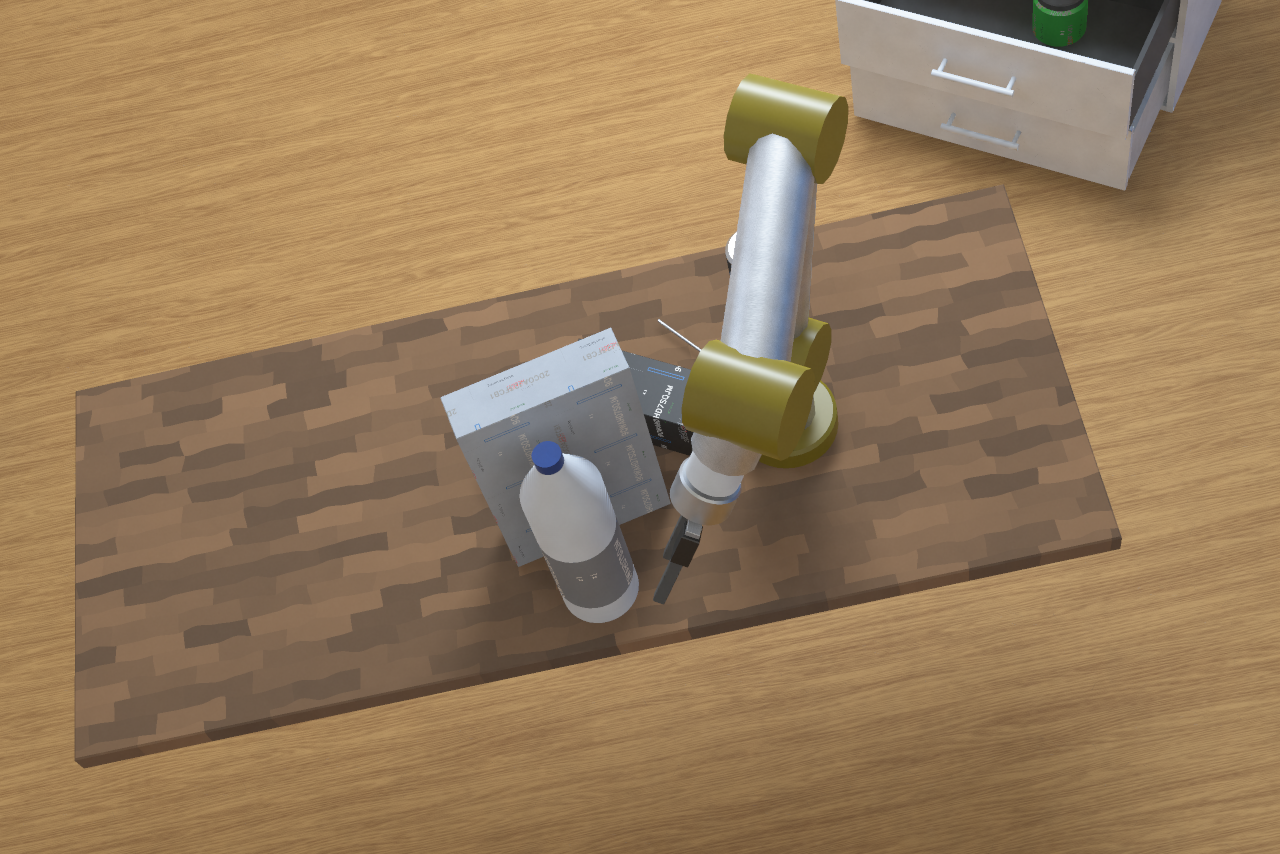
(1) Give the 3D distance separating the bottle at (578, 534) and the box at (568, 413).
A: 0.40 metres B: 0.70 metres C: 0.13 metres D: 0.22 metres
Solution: C
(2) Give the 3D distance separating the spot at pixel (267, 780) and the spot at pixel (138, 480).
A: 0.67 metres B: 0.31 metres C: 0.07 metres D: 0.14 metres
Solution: A
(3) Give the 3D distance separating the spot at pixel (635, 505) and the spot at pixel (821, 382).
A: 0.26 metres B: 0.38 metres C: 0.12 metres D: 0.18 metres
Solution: A
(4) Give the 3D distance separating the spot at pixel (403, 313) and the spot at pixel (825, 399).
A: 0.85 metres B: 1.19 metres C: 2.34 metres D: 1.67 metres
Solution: B
